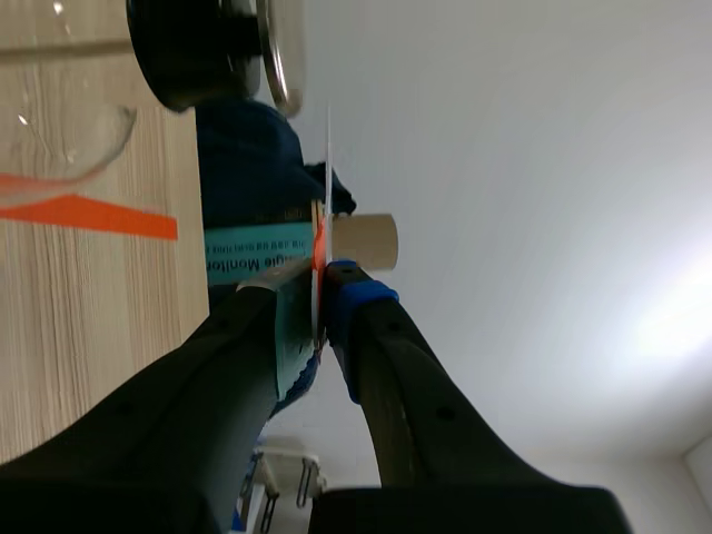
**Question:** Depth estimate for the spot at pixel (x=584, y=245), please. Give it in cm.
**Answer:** Approx. 113.2 cm.

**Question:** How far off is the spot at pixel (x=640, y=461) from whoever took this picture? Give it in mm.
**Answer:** Approx. 2179 mm.

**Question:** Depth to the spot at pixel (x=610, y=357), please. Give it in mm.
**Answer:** Approx. 1514 mm.

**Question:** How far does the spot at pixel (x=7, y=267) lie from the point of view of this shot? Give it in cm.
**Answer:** Approx. 20.2 cm.

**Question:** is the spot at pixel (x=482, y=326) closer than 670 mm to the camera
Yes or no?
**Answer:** No.

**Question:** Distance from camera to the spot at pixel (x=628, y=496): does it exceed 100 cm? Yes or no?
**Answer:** Yes.

